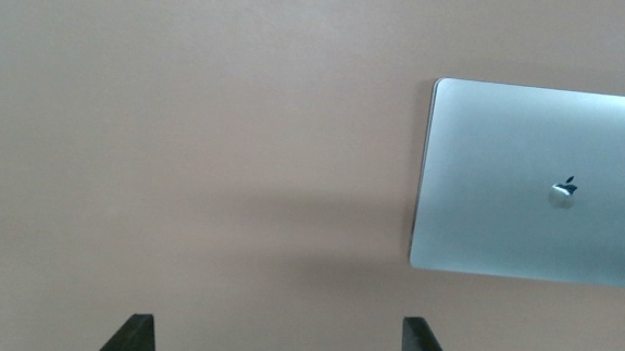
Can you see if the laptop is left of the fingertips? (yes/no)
no
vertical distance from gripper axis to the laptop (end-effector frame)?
up by 18 mm
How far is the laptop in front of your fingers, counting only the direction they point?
about 288 mm
